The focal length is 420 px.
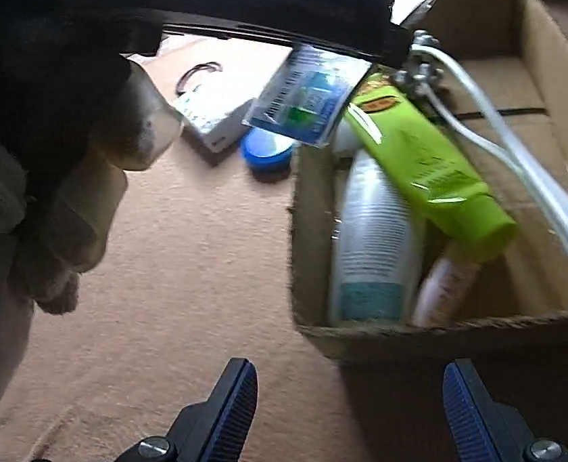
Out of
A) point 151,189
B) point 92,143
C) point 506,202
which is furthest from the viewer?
point 151,189

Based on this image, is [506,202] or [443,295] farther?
[506,202]

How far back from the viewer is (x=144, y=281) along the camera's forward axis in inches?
11.66

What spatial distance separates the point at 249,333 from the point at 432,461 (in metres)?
0.127

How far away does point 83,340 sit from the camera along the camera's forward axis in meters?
0.291

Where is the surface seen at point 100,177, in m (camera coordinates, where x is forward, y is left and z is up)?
(0.113, 0.054, 0.016)

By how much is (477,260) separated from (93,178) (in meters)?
0.162

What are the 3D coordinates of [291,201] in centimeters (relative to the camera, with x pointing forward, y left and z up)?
(19.7, -0.4, 1.4)

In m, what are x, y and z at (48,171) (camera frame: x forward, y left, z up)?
(0.102, 0.065, 0.017)

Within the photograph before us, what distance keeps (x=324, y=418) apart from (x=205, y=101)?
0.261 m

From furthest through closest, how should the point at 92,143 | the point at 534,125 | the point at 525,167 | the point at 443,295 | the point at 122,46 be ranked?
1. the point at 534,125
2. the point at 443,295
3. the point at 525,167
4. the point at 92,143
5. the point at 122,46

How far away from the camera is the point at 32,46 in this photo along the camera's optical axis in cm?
7.0

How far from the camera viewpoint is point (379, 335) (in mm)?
151

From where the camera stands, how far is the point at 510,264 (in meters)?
0.203

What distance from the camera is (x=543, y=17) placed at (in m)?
0.224

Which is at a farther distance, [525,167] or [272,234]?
[272,234]

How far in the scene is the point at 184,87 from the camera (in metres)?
0.420

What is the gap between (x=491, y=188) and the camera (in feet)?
0.762

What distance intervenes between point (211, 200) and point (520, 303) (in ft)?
0.733

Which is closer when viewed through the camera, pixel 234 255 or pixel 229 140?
pixel 234 255

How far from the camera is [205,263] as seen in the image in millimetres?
283

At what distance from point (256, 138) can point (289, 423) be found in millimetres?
201

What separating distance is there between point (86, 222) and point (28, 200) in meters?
0.020
